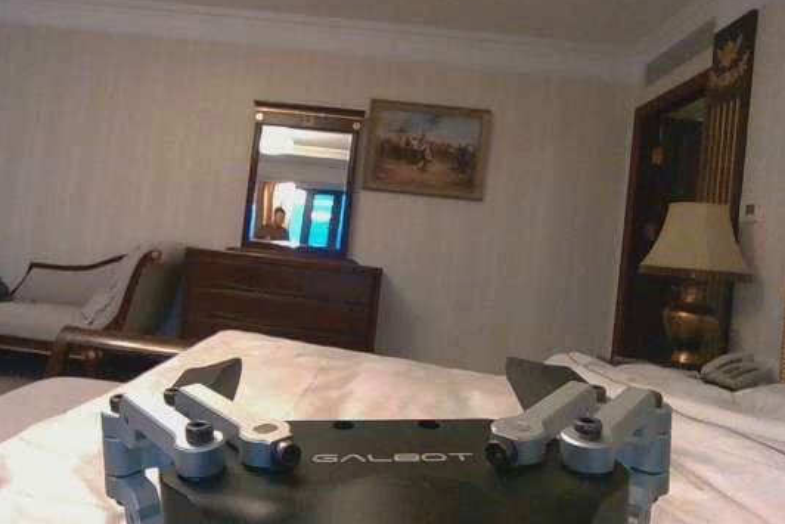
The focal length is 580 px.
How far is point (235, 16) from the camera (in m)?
3.92
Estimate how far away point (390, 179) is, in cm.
383.2
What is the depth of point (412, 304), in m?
3.80
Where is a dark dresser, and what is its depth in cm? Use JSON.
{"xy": [319, 301], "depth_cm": 332.3}
